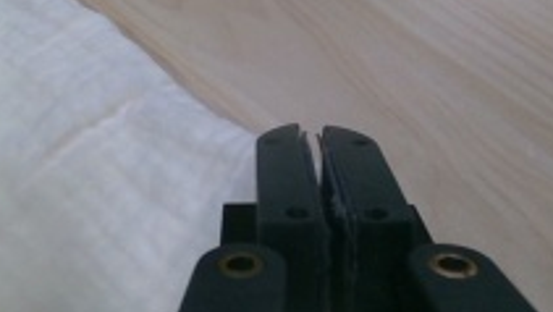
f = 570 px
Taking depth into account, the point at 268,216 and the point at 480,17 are 0.16 m apart.
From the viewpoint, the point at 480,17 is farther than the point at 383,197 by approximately 0.13 m.
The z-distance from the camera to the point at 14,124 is 0.20 m.
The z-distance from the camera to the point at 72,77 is 0.21 m.
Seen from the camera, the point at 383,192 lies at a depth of 0.08 m.
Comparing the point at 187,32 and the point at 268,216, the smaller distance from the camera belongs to the point at 268,216.
